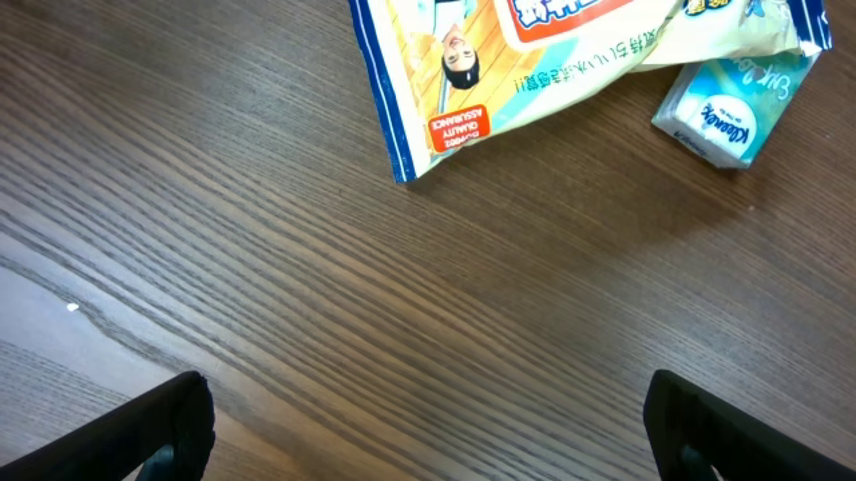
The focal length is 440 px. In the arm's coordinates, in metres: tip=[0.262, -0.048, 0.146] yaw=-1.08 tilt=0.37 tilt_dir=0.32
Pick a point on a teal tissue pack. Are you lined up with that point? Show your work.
Teal tissue pack: pixel (729, 95)
Where the gripper would land: (409, 273)
Error right in the image ≈ 0.163 m
Error up in the image ≈ 0.098 m
Image right, in the arm's axes = (cos(yaw), sin(yaw)) = (cos(-1.08), sin(-1.08)) = (0.471, -0.882)
Image up, in the arm's axes = (-sin(yaw), cos(yaw)) = (0.882, 0.471)
Move = error right * image right + error up * image up = 0.163 * (0.471, -0.882) + 0.098 * (0.882, 0.471) = (0.163, -0.098) m
Target = tip + move = (0.262, -0.048) + (0.163, -0.098) = (0.425, -0.146) m
Length of the move = sqrt(0.163^2 + (-0.098)^2) = 0.190 m
Lined up (within 0.02 m)? 0.190 >= 0.02, so no
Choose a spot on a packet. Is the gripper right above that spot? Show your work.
Packet: pixel (479, 64)
Where the gripper would land: (409, 273)
Error right in the image ≈ 0.031 m
Error up in the image ≈ 0.105 m
Image right, in the arm's axes = (cos(yaw), sin(yaw)) = (cos(-1.08), sin(-1.08)) = (0.471, -0.882)
Image up, in the arm's axes = (-sin(yaw), cos(yaw)) = (0.882, 0.471)
Move = error right * image right + error up * image up = 0.031 * (0.471, -0.882) + 0.105 * (0.882, 0.471) = (0.107, 0.022) m
Target = tip + move = (0.262, -0.048) + (0.107, 0.022) = (0.369, -0.026) m
Length of the move = sqrt(0.107^2 + 0.022^2) = 0.109 m
Lined up (within 0.02 m)? 0.109 >= 0.02, so no
